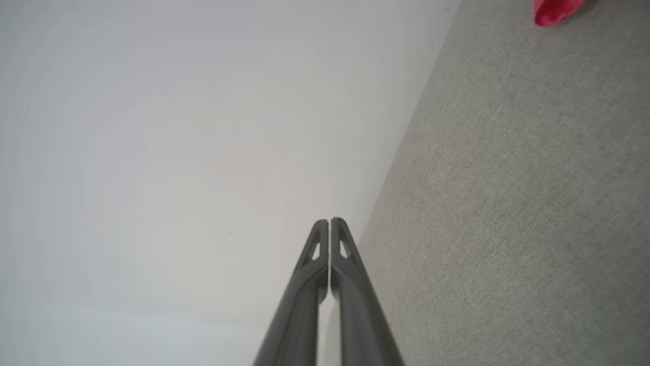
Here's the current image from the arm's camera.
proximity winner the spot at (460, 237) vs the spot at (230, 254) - The spot at (460, 237)
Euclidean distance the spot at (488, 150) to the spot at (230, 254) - 0.689 m
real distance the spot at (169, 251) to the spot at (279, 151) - 0.432 m
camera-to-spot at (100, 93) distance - 0.480 m
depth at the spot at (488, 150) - 0.202 m
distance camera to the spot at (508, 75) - 0.196 m
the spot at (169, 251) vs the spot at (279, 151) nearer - The spot at (279, 151)
